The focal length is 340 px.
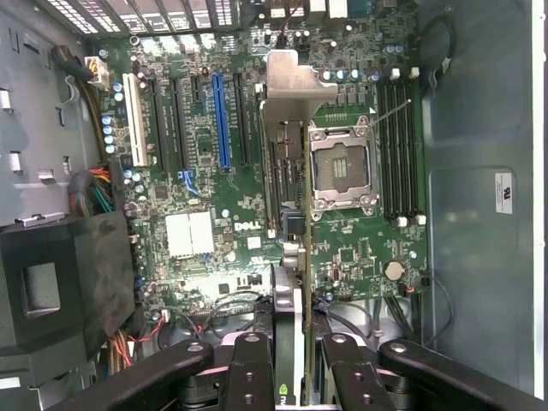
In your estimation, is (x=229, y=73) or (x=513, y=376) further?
(x=229, y=73)

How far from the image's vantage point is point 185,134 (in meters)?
0.332

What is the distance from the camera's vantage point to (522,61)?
8.31 inches

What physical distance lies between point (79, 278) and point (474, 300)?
31.4cm

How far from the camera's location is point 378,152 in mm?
349

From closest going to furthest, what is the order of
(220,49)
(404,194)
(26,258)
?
(26,258), (220,49), (404,194)

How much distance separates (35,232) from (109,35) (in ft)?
0.681

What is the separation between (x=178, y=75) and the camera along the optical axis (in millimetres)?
328

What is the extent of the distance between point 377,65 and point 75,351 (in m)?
0.358

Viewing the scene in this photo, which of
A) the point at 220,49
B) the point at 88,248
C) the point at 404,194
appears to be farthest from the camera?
the point at 404,194

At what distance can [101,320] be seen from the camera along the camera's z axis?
25.2 centimetres

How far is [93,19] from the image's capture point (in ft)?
0.920

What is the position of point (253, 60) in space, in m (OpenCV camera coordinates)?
(-0.020, -0.147, 0.331)

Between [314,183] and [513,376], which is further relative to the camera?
[314,183]

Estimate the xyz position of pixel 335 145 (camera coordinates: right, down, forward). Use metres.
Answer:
(0.063, -0.065, 0.343)

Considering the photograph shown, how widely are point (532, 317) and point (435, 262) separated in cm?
13.5

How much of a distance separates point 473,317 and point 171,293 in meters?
0.287

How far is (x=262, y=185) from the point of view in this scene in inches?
13.49

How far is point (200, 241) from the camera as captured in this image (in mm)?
340

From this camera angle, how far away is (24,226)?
0.681 feet

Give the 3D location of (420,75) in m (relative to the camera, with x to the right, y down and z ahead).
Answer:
(0.150, -0.136, 0.341)

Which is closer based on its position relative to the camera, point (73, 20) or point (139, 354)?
point (73, 20)

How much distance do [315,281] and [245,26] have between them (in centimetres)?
26.6
